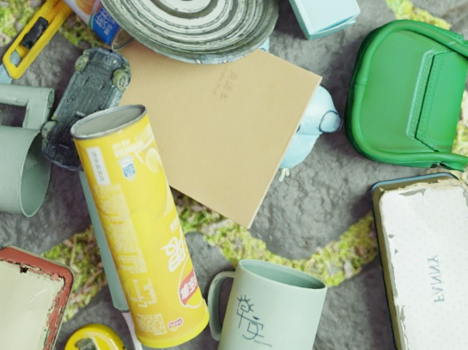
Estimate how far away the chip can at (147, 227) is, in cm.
70.7
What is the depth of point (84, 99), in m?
0.72
